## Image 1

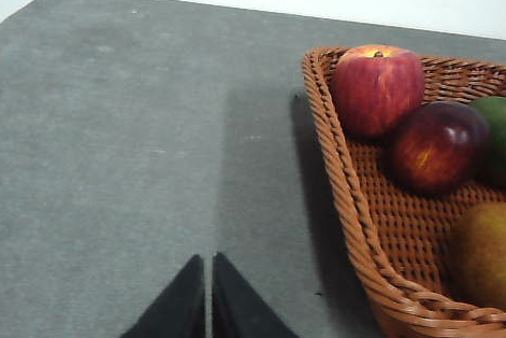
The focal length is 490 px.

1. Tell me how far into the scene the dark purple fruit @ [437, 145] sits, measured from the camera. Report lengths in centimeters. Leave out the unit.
31
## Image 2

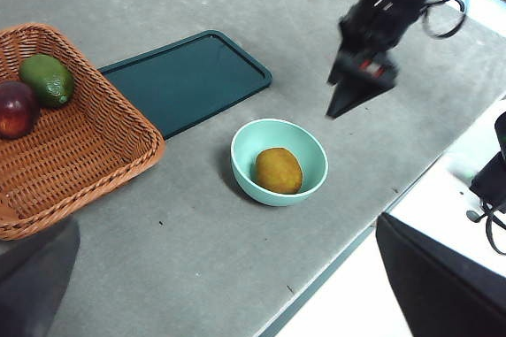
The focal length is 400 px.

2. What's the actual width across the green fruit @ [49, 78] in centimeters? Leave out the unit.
5
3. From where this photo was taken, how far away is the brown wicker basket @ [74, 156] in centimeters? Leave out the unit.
49
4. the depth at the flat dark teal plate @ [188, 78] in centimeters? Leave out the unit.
63
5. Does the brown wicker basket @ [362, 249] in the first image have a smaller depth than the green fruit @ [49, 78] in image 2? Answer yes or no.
yes
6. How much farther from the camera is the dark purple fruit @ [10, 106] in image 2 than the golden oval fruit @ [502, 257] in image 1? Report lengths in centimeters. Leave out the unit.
21
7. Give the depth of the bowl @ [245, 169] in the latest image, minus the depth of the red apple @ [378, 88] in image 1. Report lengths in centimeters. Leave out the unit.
16
